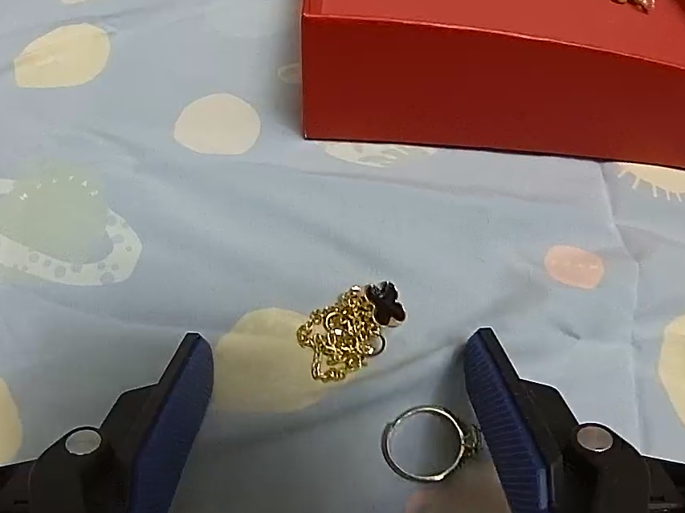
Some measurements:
### If you push the patterned cloth at (50, 162) toward the centre of the photo, on which side of it are you, right or left?
left

### Would cropping away the right half of this picture keep the part of the red box at (510, 46) in view?
no

